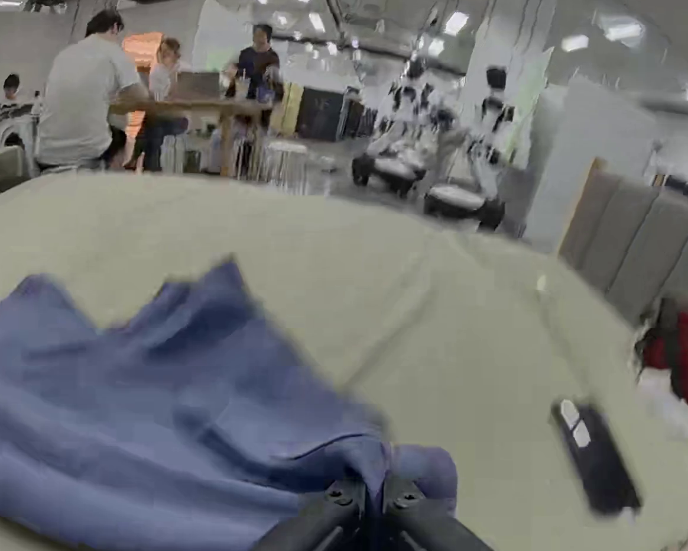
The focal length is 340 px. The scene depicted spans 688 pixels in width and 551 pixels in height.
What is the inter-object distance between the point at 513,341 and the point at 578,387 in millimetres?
118

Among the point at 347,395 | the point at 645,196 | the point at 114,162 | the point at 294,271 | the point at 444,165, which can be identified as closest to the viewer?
the point at 347,395

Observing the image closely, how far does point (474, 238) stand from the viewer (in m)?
0.912

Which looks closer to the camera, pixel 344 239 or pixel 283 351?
pixel 283 351

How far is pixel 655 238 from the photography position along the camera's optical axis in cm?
56.1

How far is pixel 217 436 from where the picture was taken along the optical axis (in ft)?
0.738

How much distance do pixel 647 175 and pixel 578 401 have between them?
4780mm

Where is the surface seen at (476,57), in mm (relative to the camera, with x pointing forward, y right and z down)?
(4653, 2044, -3730)

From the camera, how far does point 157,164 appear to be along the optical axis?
2.398 meters

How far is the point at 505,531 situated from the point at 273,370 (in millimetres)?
253

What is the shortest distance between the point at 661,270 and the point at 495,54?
570.5 centimetres

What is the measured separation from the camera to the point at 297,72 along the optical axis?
23.316 ft

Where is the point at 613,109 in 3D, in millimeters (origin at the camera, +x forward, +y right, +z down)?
(2103, 2257, -1585)

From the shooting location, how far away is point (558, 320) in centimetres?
53.7

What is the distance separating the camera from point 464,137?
2.746 m

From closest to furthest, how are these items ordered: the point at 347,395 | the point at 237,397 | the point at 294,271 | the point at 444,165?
the point at 237,397, the point at 347,395, the point at 294,271, the point at 444,165

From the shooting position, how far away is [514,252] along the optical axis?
874 millimetres

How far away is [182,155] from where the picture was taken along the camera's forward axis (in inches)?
107.66

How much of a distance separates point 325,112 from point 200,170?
486.5 cm

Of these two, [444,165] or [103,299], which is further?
[444,165]

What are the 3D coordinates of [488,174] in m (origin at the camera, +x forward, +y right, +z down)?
(2.709, 1.232, -0.916)

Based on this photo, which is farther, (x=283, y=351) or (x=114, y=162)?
(x=114, y=162)

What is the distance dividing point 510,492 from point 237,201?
82.6cm
